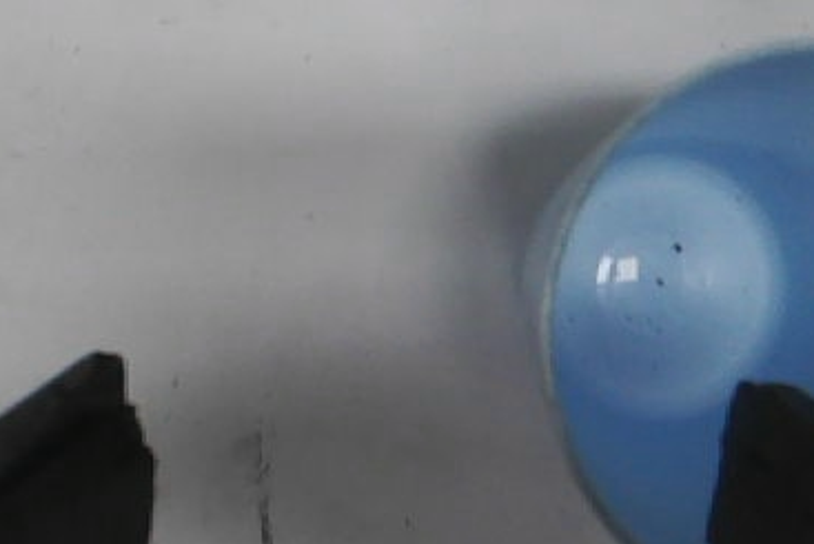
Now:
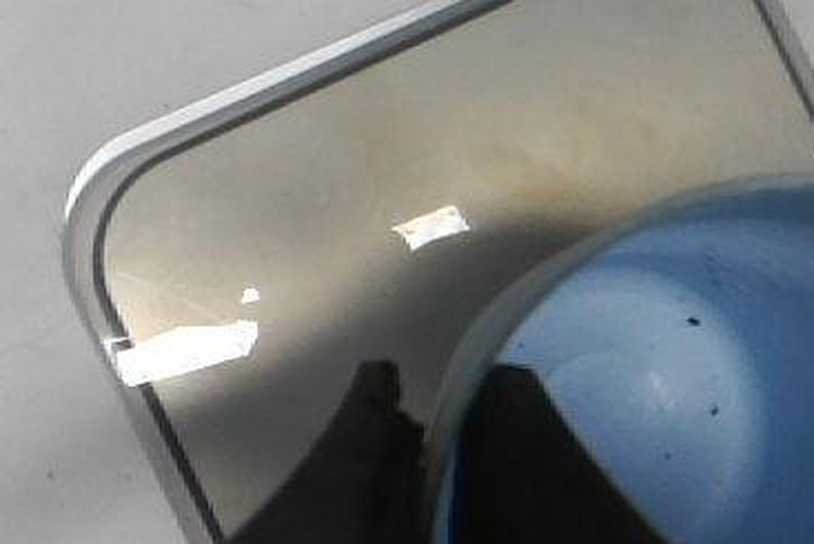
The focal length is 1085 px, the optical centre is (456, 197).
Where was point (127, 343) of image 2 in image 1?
out of view
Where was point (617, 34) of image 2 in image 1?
out of view
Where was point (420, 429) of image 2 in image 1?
on the gripper
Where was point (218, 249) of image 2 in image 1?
out of view
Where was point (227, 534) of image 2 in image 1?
out of view
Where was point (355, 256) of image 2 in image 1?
out of view
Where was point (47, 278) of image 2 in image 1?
out of view
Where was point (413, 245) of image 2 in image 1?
out of view
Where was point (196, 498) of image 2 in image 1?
out of view
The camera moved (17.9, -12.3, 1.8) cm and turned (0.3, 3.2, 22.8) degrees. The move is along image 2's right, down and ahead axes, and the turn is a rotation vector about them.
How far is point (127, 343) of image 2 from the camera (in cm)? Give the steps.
Same point in image 1: out of view, so can't triangulate
Depth ~ 18.9 cm
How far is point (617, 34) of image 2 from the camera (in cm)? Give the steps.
Same point in image 1: out of view, so can't triangulate
Depth ~ 20.5 cm
